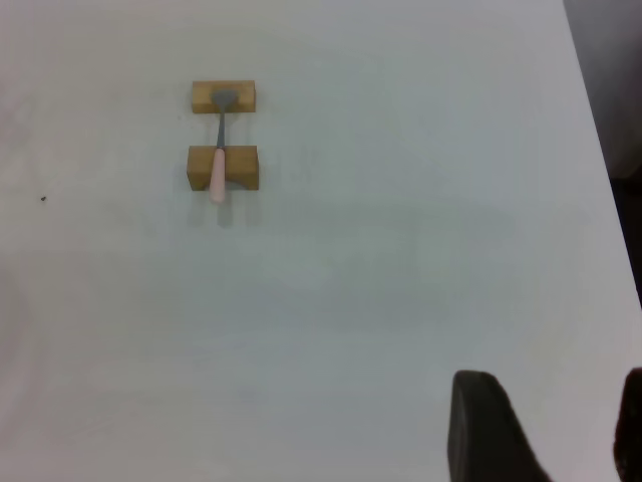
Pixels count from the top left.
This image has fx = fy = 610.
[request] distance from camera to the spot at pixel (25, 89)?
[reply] 64.5 cm
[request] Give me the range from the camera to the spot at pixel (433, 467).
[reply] 47.6 cm
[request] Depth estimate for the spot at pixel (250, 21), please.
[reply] 70.9 cm
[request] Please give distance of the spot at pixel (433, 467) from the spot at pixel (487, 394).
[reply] 39.6 cm
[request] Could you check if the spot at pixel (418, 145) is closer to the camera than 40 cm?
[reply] no
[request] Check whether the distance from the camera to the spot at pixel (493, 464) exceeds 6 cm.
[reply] yes
